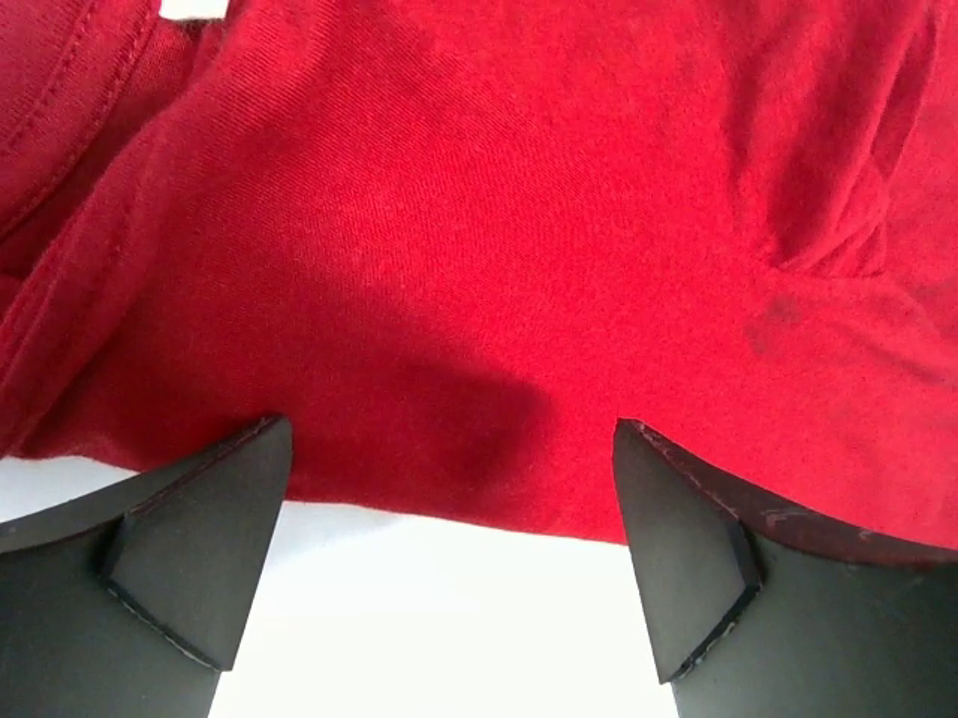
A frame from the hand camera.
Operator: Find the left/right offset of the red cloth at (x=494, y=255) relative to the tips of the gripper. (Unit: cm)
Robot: 1.2 cm right
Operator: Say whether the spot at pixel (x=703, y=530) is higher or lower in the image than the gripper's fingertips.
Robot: lower
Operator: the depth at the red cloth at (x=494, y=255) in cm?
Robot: 14.2 cm
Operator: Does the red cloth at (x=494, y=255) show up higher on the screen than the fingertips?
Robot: yes
